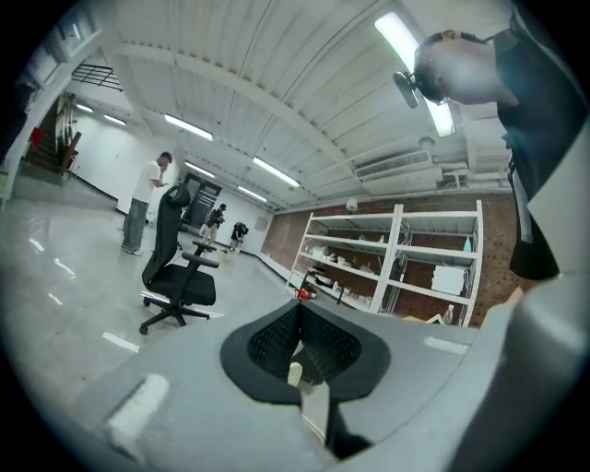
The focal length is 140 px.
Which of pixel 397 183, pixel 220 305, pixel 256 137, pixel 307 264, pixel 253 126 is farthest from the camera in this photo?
pixel 307 264

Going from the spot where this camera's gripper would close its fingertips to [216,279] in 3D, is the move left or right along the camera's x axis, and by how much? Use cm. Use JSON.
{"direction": "left", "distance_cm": 144.8}

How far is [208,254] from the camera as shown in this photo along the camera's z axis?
3517 mm

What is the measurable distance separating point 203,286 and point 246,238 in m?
5.12

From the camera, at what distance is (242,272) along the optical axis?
11.195ft

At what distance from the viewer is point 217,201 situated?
522.3 cm

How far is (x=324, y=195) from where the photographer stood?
13.515ft

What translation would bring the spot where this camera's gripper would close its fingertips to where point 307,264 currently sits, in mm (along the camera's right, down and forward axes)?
(286, 770, 3462)

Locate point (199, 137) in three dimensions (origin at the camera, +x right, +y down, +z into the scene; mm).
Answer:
(-2551, -2512, 2809)

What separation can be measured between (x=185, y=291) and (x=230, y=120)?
2991 mm

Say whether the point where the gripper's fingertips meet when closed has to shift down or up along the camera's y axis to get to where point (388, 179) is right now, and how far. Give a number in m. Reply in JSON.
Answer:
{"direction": "up", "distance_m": 0.921}

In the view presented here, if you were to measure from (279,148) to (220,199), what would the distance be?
3.81 meters

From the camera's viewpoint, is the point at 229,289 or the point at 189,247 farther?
the point at 189,247

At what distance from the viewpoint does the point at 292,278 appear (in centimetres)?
361.2

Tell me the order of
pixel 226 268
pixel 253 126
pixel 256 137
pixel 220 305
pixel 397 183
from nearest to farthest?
pixel 220 305, pixel 397 183, pixel 253 126, pixel 256 137, pixel 226 268

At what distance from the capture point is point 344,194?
357.0 cm

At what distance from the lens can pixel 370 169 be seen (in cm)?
202.2

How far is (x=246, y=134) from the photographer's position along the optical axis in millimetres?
2453

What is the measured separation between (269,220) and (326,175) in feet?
12.47

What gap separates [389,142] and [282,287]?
146.95 inches

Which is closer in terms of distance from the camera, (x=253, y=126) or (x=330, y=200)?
(x=253, y=126)

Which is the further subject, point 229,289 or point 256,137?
point 256,137

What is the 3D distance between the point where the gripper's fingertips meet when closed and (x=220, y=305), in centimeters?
191.7

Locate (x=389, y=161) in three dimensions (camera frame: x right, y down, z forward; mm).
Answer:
(1378, -1051, 1701)

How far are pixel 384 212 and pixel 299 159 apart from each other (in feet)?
6.84

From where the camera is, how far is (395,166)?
166.9 centimetres

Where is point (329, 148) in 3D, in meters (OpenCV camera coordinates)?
(0.548, -1.381, 2.054)
